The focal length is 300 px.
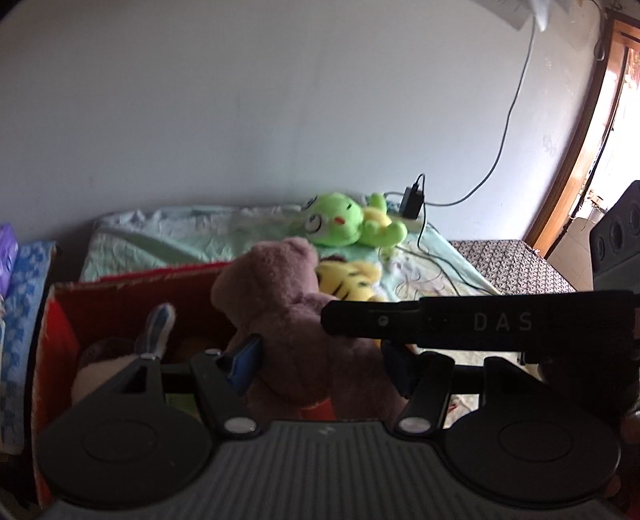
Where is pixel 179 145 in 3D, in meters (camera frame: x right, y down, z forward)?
(-0.285, -0.230, 0.480)

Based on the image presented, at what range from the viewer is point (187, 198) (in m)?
0.552

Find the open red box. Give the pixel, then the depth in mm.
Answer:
(132, 280), 211 mm

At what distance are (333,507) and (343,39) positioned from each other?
65.3cm

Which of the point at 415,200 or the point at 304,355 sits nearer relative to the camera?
the point at 304,355

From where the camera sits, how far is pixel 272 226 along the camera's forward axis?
1.832ft

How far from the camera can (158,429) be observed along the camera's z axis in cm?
5.3

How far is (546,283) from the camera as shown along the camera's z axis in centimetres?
97.9

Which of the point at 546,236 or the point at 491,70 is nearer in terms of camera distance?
the point at 491,70

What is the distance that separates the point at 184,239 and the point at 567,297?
52.0 cm

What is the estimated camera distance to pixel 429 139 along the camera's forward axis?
71.1cm

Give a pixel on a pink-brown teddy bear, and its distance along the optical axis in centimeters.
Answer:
(287, 320), 13.9 centimeters

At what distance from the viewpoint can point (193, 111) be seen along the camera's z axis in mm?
452

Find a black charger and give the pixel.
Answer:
[413, 200]

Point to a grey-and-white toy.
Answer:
[119,356]

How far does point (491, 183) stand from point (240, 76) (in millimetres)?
880

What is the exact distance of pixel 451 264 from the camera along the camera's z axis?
24.01 inches

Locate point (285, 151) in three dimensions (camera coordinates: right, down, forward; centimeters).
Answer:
(-9.1, -24.0, 58.6)

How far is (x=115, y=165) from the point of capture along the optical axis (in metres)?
0.437

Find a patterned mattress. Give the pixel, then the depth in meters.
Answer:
(507,264), 1.000 meters

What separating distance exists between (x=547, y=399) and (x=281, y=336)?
11.1cm

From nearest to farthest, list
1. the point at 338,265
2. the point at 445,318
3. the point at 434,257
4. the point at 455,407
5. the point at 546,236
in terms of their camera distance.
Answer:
the point at 445,318
the point at 338,265
the point at 455,407
the point at 434,257
the point at 546,236
